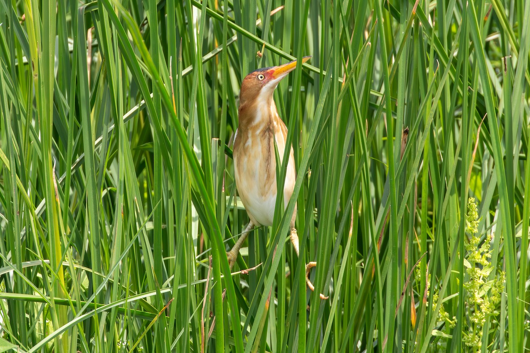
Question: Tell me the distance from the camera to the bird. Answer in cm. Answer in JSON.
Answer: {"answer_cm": 88.1}

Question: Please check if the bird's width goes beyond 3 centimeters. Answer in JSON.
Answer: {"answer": true}

